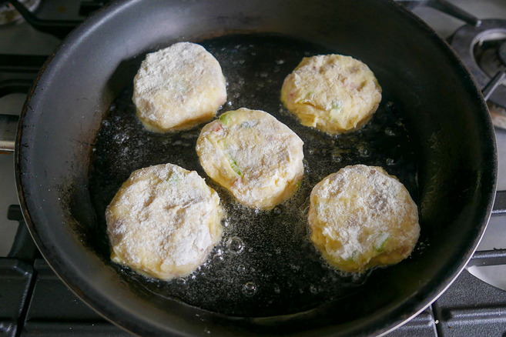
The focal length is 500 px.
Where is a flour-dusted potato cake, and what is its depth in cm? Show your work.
Pixel: (163, 221)
Edges: (111, 258), (211, 188)
Size in pixels = √((211 - 111)² + (258 - 188)²) = 122 px
Real size ≈ 7.6 cm
Distance = focal length × real size / size in pixels = 500 × 7.6 / 122 = 31.1 cm
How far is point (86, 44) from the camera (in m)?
0.35
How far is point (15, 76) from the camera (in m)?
0.42
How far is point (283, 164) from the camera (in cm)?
32.7
